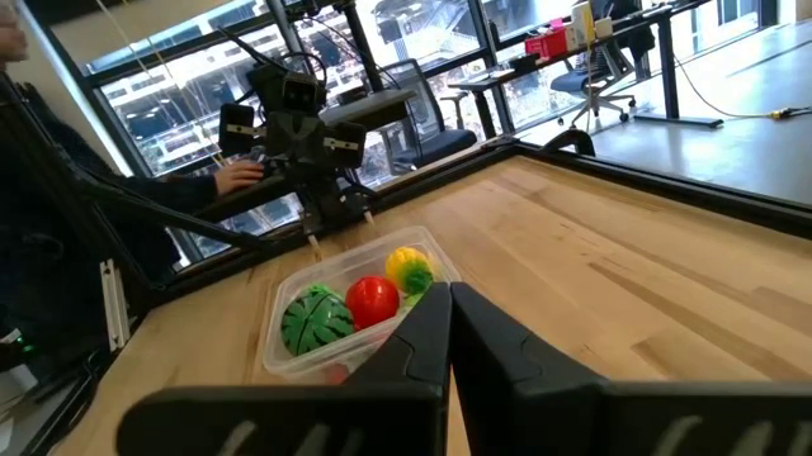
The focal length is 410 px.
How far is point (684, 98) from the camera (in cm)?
329.1
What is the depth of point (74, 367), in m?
0.577
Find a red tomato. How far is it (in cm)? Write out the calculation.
Pixel: (373, 299)
Edge pixels: (349, 308), (396, 290)
Apparent size = sqrt((396 - 349)**2 + (308 - 290)**2) = 50 px
Actual size ~ 4.5 cm
Depth = focal length * actual size / apparent size = 410 * 4.5 / 50 = 36.9 cm
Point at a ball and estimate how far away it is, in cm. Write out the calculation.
Pixel: (317, 318)
Edge pixels: (282, 332), (345, 305)
Apparent size = sqrt((345 - 282)**2 + (332 - 305)**2) = 69 px
Actual size ~ 5.6 cm
Depth = focal length * actual size / apparent size = 410 * 5.6 / 69 = 33.3 cm
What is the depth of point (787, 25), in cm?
391.9
